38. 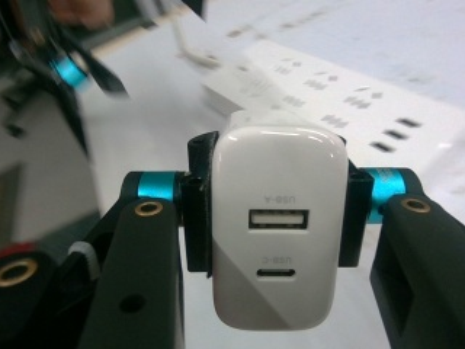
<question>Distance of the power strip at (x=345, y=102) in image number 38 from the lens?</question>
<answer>It's about 237 millimeters away.</answer>
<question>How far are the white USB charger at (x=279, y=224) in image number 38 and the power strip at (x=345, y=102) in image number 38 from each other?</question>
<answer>It comes to 183 millimeters.</answer>
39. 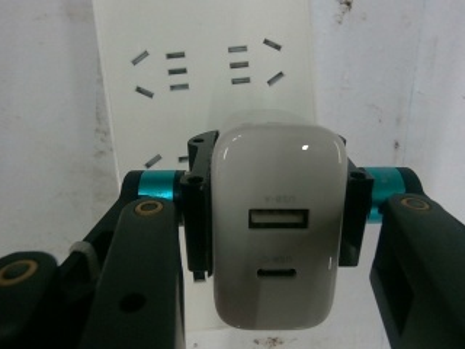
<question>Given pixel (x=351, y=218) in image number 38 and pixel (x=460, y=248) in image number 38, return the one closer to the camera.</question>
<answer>Pixel (x=460, y=248) in image number 38 is in front.</answer>
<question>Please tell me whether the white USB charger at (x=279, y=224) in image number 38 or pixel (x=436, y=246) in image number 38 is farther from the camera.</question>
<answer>The white USB charger at (x=279, y=224) in image number 38 is the more distant one.</answer>
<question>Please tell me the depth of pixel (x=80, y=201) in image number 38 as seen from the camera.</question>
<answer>I'd say 1304 millimeters.</answer>
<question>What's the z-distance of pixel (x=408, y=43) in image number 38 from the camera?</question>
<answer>Estimated at 312 millimeters.</answer>
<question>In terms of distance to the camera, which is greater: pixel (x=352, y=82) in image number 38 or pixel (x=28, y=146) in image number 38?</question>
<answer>I think pixel (x=28, y=146) in image number 38.</answer>
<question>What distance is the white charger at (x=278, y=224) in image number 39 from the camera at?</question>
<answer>It's about 82 millimeters away.</answer>
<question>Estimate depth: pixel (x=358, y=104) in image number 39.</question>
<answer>That's 160 millimeters.</answer>
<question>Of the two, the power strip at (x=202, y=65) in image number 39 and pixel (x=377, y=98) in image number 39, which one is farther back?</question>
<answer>I think pixel (x=377, y=98) in image number 39.</answer>
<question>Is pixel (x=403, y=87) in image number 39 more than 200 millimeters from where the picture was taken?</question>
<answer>no</answer>
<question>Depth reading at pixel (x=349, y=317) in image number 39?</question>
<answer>It's 170 millimeters away.</answer>
